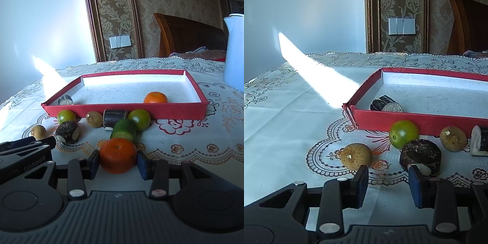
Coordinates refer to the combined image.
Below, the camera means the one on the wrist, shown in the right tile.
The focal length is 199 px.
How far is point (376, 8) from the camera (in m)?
0.832
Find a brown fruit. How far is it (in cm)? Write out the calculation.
Position in the image: (356, 155)
Edge pixels: (341, 161), (371, 151)
Size in pixels = sqrt((371 - 341)^2 + (161 - 151)^2) = 32 px
Physical size: about 3.0 cm
Depth = focal length * physical size / size in pixels = 199 * 3.0 / 32 = 18.7 cm
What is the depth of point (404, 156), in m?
0.183
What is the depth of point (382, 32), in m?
0.912
